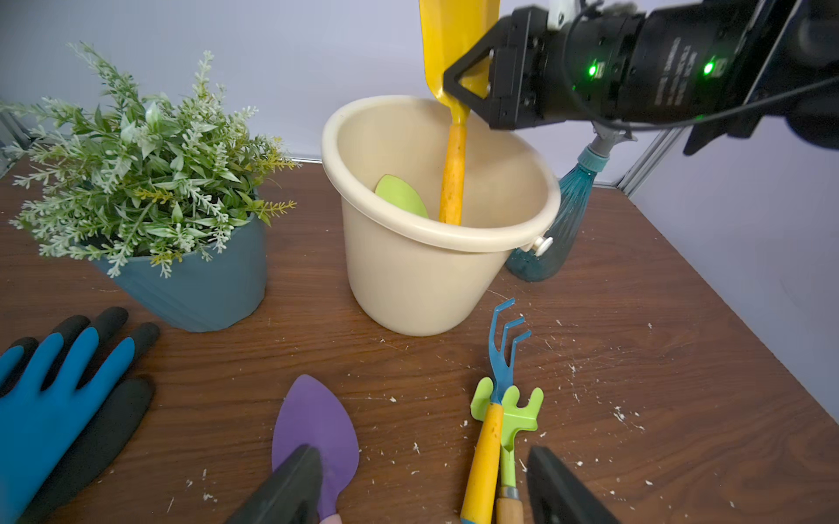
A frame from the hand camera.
[INFO] the potted plant L/R of the gripper: left
[INFO] shift to point the fingers at the lime-green trowel near (399, 192): 24 millimeters to the left, 17 millimeters up
[INFO] the yellow trowel near (453, 173) ahead of fingertips along the tool axis: 253 millimeters
[INFO] the cream bucket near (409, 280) fingertip range: 177 millimeters
[INFO] the purple trowel near (313, 422) sideways correction: 98 millimeters to the left
[INFO] TCP line-up move for the yellow trowel near (453, 173): 35 millimeters to the right, 45 millimeters up
[INFO] the blue rake sideways distance from gripper: 88 millimeters to the right
[INFO] gripper line to the potted plant, vertical (wrist cam): 70 millimeters up
